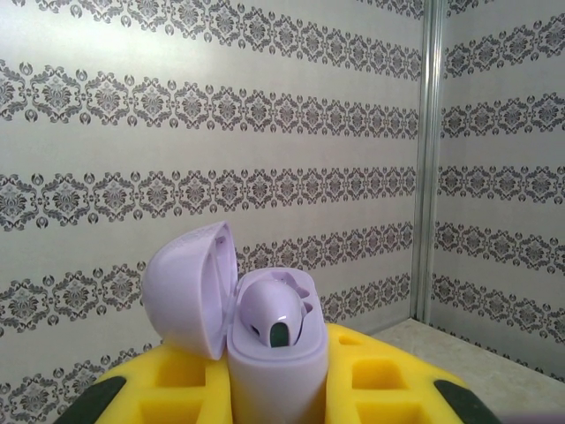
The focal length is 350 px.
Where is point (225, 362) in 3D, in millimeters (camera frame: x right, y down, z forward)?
(-10, 28, 67)

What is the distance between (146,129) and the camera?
1.658 ft

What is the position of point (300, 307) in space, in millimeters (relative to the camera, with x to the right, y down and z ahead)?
(5, 20, 74)

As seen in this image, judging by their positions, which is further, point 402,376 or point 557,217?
point 557,217

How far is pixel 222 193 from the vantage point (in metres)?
0.582

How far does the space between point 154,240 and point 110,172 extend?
0.387ft

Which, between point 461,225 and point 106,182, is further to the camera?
point 461,225

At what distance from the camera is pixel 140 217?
51.6cm

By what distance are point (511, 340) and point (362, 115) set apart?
0.572m

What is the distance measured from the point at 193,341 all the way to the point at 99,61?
0.512 metres

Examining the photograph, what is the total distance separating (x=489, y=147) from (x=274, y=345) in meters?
0.821

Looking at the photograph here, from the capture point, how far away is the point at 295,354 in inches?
2.40

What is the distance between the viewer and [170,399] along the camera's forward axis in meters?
0.056

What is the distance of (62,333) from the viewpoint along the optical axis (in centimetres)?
47.5

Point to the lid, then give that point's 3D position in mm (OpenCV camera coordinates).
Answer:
[190, 287], at (-15, 13, 61)

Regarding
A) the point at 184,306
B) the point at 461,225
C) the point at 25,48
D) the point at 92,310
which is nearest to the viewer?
the point at 184,306

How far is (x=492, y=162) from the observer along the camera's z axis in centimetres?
72.7

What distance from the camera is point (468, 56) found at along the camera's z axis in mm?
749
